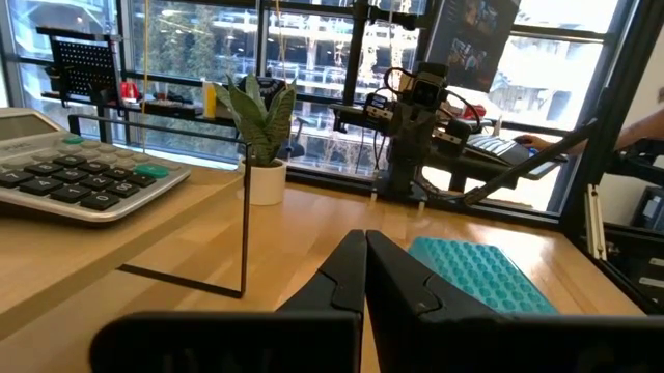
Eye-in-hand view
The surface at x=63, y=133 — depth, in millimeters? 279 mm
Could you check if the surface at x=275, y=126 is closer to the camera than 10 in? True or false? False
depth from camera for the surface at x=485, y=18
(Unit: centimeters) 113.6 cm
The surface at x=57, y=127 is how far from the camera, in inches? 11.1 in
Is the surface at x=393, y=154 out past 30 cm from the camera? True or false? True
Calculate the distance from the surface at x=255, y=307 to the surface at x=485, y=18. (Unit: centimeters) 120.9 cm
